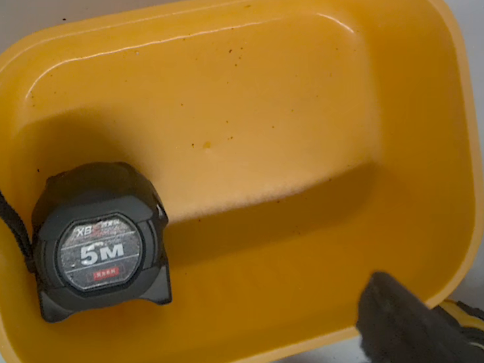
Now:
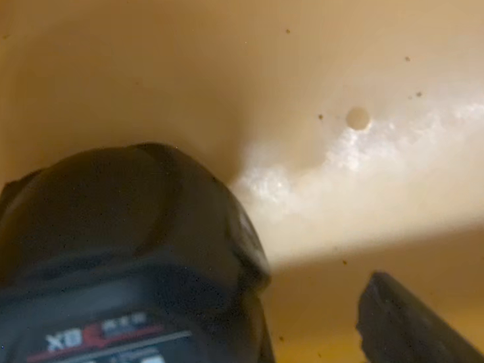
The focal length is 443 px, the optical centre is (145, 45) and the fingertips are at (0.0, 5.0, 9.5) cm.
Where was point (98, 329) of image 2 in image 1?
[98, 226]
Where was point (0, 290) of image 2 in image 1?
[59, 204]
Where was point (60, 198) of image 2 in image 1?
[83, 172]
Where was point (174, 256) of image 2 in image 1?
[134, 187]
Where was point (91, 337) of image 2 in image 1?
[95, 230]
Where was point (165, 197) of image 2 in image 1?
[128, 171]
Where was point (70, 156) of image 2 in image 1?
[79, 165]
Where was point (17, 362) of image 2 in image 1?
[62, 242]
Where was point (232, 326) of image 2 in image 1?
[155, 220]
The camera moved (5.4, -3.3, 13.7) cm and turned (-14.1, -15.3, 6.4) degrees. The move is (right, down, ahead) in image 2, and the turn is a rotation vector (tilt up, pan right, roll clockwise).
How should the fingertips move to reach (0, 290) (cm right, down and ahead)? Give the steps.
Same point in image 1: (59, 204)
Lens distortion: small
With the camera's turn undone = (59, 204) rotated by (14.1, 15.3, -6.4) degrees = (191, 89)
Shift in y = 89 - 290 = -201 px
Pixels from centre = 89 - 45 = 44 px
Depth = (focal length · move down - pixels from centre · move ahead) / shift = (443 · (-3.3) - 44 · 13.7) / (-201) = (-1461.9 - 602.8) / (-201) = -2064.7 / (-201) = 10.3 cm
Right of the camera ≈ -3.4 cm
Down from the camera ≈ 5.4 cm
From the fingertips = (right, down, depth) - fingertips = (-3.4, 5.4, 10.3) - (0.0, 5.0, 9.5) = (-3.4, 0.4, 0.8) cm
Between the fingers? maybe
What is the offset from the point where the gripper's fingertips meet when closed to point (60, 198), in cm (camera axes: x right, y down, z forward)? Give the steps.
Same point in image 1: (83, 172)
Lens distortion: small
With the camera's turn undone = (83, 172) rotated by (14.1, 15.3, -6.4) degrees = (211, 59)
Shift in x = 211 - 60 = 151 px
Pixels from centre = 211 - 145 = 66 px
Depth = (focal length · move right - pixels from centre · move ahead) / shift = (443 · 5.4 - 66 · 13.7) / 151 = (2392.2 - 904.2) / 151 = 1488 / 151 = 9.9 cm
Right of the camera ≈ -1.9 cm
Down from the camera ≈ 3.2 cm
From the fingertips = (right, down, depth) - fingertips = (-1.9, 3.2, 9.9) - (0.0, 5.0, 9.5) = (-1.9, -1.8, 0.4) cm
Between the fingers? maybe
